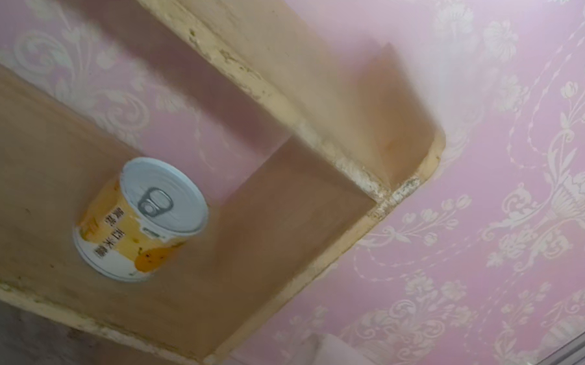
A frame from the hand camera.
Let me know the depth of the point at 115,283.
39.7 cm

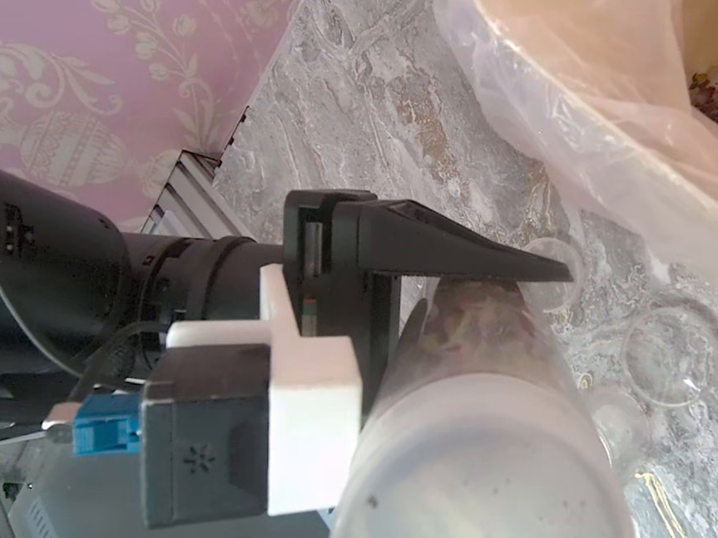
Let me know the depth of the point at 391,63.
54.2 cm

